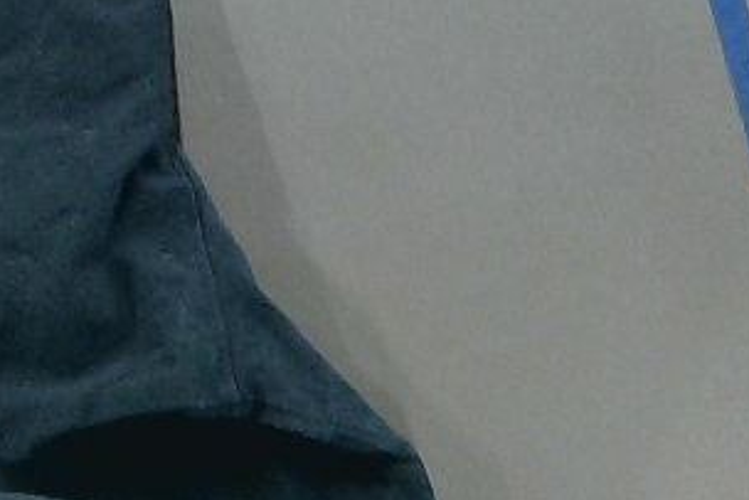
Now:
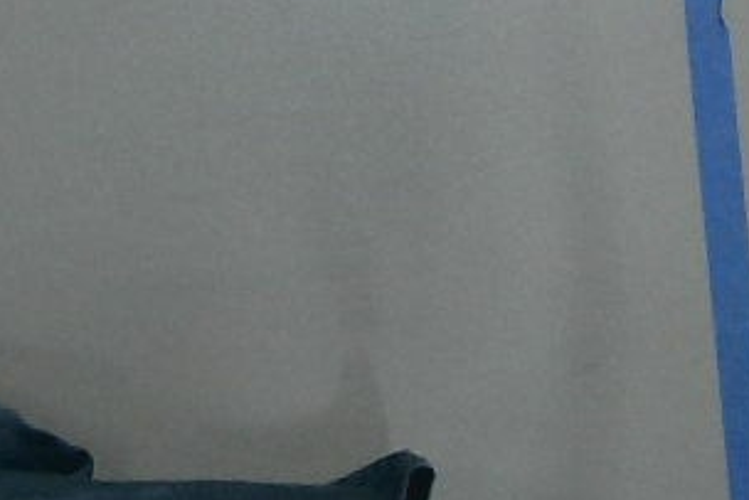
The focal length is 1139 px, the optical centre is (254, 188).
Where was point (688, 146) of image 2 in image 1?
out of view
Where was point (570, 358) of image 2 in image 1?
out of view
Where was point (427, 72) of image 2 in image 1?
out of view
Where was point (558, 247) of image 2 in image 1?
out of view
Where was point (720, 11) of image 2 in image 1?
out of view
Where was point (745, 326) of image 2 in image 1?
out of view
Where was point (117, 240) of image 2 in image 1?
out of view
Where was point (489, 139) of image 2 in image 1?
out of view
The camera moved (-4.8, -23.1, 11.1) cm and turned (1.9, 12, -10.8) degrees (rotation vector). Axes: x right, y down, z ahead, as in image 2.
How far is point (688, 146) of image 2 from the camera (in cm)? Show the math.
In image 1: out of view, so can't triangulate
Depth ≈ 26.4 cm
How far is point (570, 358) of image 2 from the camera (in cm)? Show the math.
In image 1: out of view, so can't triangulate
Depth ≈ 26.1 cm
